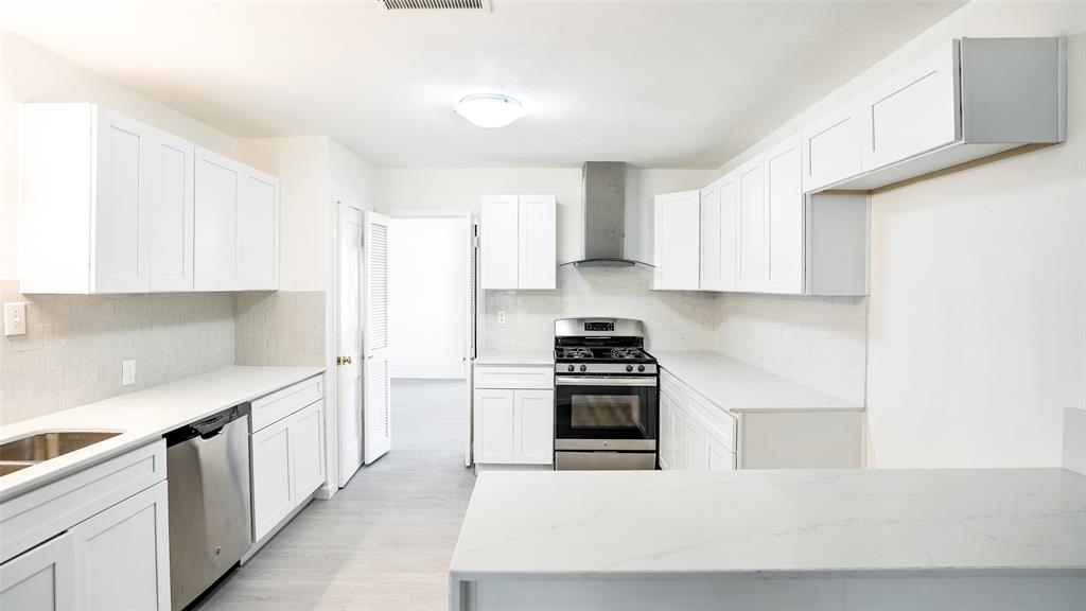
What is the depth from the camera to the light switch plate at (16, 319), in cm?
194.1
